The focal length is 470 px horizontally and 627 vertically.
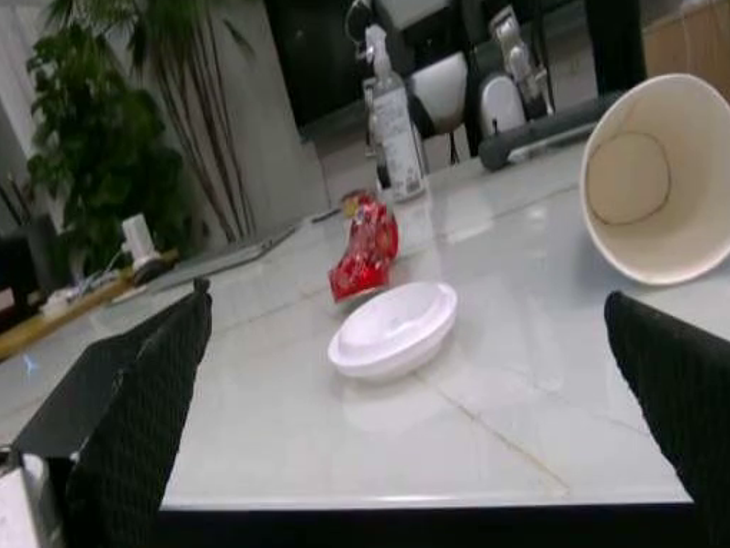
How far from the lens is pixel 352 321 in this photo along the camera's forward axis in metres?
0.344

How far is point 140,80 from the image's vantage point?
298.3 centimetres

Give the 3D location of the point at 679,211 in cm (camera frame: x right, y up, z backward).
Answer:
(21.4, 3.2, -31.6)

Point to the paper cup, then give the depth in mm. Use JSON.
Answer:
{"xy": [664, 176], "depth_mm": 335}

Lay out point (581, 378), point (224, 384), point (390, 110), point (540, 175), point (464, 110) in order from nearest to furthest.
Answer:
1. point (581, 378)
2. point (224, 384)
3. point (540, 175)
4. point (390, 110)
5. point (464, 110)

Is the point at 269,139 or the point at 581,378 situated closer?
the point at 581,378

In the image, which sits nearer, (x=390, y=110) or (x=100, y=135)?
(x=390, y=110)

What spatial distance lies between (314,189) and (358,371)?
2673 mm

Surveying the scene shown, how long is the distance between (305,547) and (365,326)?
13.8 centimetres

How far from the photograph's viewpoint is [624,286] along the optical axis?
0.284 metres

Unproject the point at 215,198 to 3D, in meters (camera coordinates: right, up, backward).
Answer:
(-0.948, 0.361, -2.943)

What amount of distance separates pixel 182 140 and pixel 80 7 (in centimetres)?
75.2

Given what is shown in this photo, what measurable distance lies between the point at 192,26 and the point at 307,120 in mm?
800

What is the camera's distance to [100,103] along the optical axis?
2.835m

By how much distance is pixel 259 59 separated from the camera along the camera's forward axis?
110.56 inches

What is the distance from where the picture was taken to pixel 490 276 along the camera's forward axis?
1.230 ft

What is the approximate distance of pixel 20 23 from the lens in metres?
2.978

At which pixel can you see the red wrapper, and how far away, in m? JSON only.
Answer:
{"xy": [367, 249], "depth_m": 0.442}

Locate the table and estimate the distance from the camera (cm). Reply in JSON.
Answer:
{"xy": [508, 422], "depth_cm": 21.9}

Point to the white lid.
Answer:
(391, 331)

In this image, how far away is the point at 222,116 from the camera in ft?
9.557
